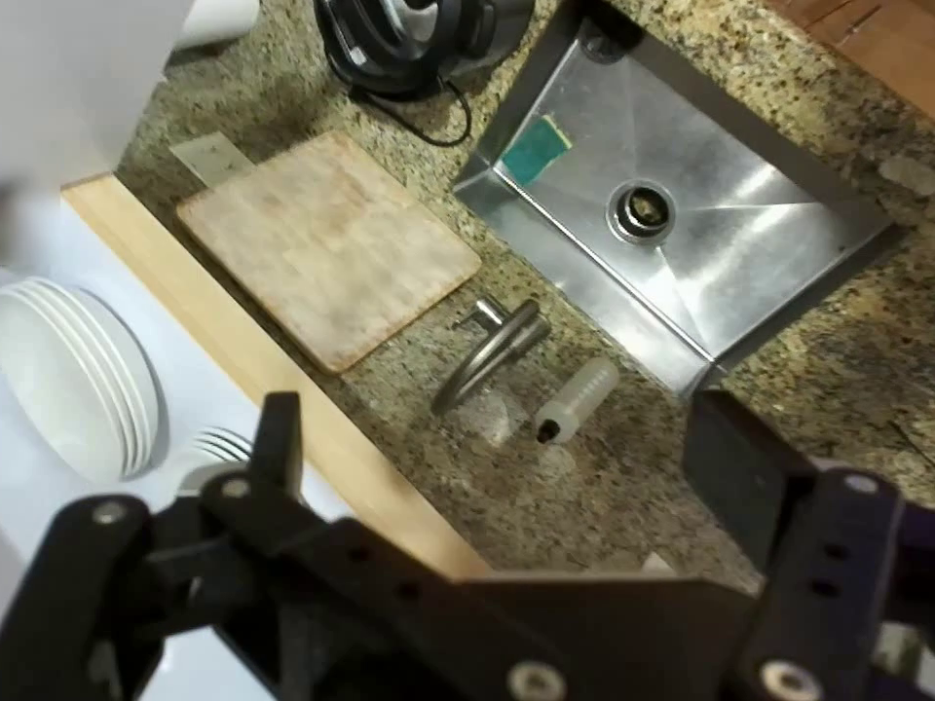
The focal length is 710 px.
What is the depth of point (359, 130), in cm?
128.3
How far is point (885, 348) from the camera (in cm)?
89.5
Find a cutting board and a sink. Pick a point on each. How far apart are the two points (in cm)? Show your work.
Cutting board: pixel (326, 249), depth ≈ 114.1 cm
Sink: pixel (712, 263), depth ≈ 114.3 cm
Difference across the image ≈ 61.7 cm
Depth difference = 114.3 - 114.1 = 0.2 cm
Total distance = √(difference across the image² + depth difference²) = √(61.7² + 0.2²) = 61.7 cm
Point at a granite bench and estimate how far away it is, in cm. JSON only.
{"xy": [857, 330], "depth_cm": 90.6}
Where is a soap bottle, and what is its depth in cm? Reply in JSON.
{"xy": [579, 397], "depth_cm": 108.8}
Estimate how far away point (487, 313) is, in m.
1.189
